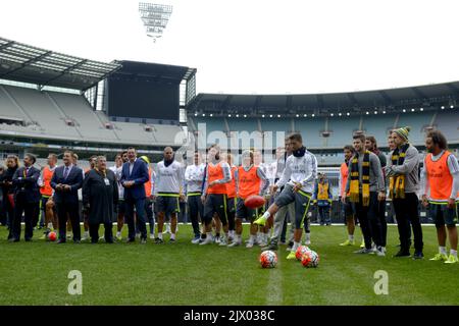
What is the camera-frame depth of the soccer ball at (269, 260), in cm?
690.6
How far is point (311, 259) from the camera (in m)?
6.973
